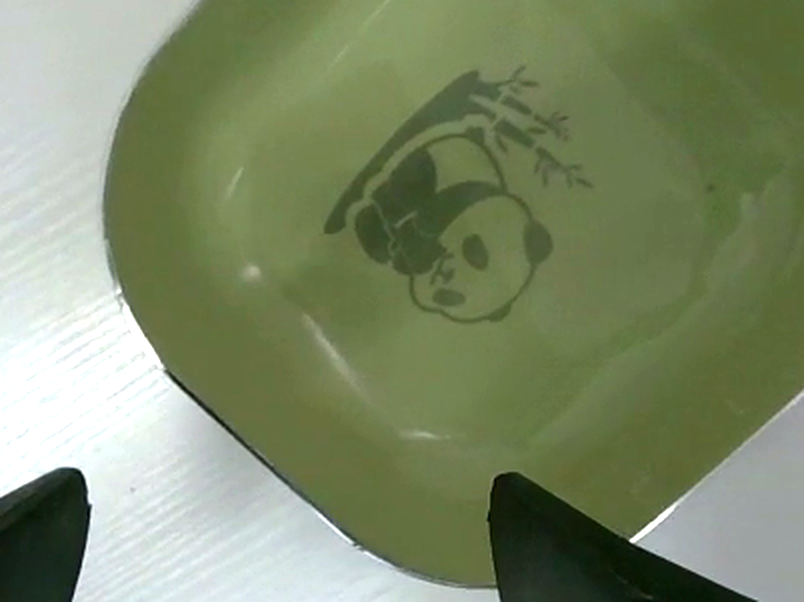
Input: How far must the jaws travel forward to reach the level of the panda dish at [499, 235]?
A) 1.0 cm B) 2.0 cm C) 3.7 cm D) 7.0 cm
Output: D) 7.0 cm
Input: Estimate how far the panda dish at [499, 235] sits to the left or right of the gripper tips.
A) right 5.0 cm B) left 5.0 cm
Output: A) right 5.0 cm
